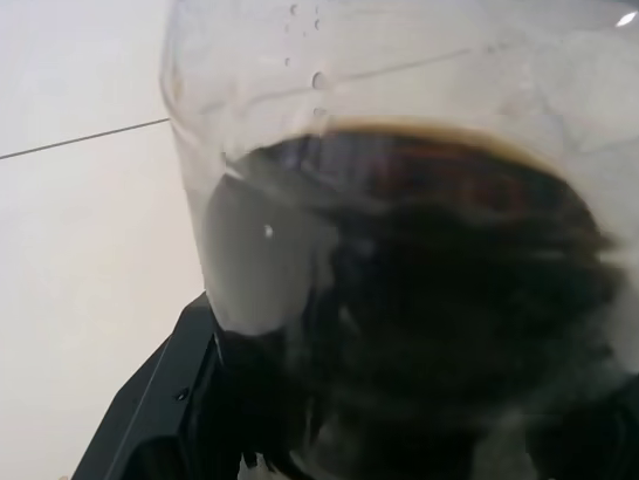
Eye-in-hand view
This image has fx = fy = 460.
Q: Distance of the point at (208, 386) from the lens? Use a full sentence.
A: From the look of it, the point at (208, 386) is 66 mm from the camera.
Q: Not the pixel distance, the real one: how far is the point at (184, 331) from the point at (238, 453)? Use a full sentence.
A: The point at (184, 331) and the point at (238, 453) are 23 mm apart.
Q: Tell me the distance from the viewpoint to the point at (153, 406). Use a full sentence.
A: Looking through the camera, the point at (153, 406) is about 63 mm away.
Q: Please report the distance between the lens and the point at (184, 331). Use a full sentence.
A: The distance between the lens and the point at (184, 331) is 74 mm.
Q: Depth to the point at (187, 347), please. Use a full sentence.
A: Relative to the camera, the point at (187, 347) sits at a depth of 72 mm.
Q: For this image, determine the depth of the point at (231, 463). Use a full sentence.
A: The point at (231, 463) lies at roughly 73 mm from the camera.
